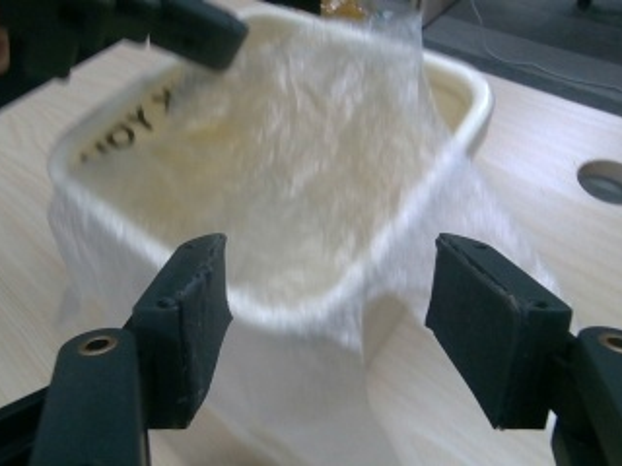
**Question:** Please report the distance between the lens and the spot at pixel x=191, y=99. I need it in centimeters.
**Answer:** 23.6 cm

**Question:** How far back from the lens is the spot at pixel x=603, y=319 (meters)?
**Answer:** 0.278 m

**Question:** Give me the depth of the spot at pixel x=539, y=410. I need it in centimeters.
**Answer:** 7.5 cm

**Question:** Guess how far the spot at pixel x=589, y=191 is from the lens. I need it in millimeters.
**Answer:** 345 mm

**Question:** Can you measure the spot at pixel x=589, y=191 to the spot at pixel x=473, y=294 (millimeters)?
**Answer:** 326 mm

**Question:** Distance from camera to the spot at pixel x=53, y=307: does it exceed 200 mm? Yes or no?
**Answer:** yes

